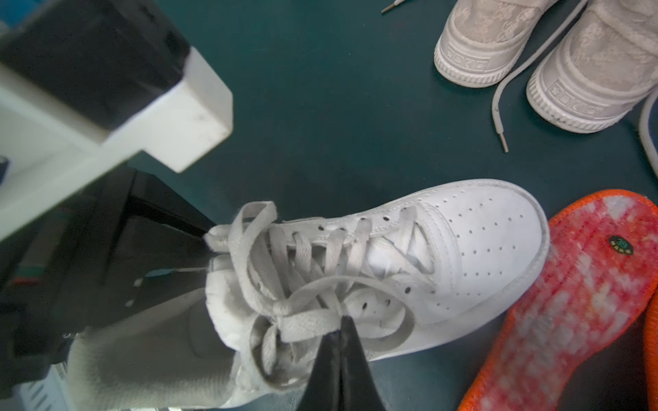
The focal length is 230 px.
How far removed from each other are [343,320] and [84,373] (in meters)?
0.128

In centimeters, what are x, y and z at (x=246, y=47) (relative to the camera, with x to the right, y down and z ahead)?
(-12.5, -20.8, 33.2)

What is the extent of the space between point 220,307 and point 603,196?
0.302 meters

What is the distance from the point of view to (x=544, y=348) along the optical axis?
0.172m

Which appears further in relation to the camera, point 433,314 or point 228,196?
point 228,196

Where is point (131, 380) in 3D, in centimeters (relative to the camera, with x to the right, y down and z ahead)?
(-10.4, 8.6, 11.8)

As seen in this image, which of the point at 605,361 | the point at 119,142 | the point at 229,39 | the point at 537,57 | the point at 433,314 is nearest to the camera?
the point at 119,142

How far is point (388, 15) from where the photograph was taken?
0.303 m

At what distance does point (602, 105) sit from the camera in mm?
188

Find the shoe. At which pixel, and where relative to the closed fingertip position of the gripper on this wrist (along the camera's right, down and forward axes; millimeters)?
[462, 249], offset (77, -24, 51)

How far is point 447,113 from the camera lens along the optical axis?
249mm

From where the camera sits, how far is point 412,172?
238 mm

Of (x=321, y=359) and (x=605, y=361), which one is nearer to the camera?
(x=321, y=359)

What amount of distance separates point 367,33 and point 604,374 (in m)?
0.384

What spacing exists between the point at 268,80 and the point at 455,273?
30.0 centimetres

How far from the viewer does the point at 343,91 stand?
0.281m

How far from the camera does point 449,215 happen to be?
151 mm

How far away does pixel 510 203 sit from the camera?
0.153 metres
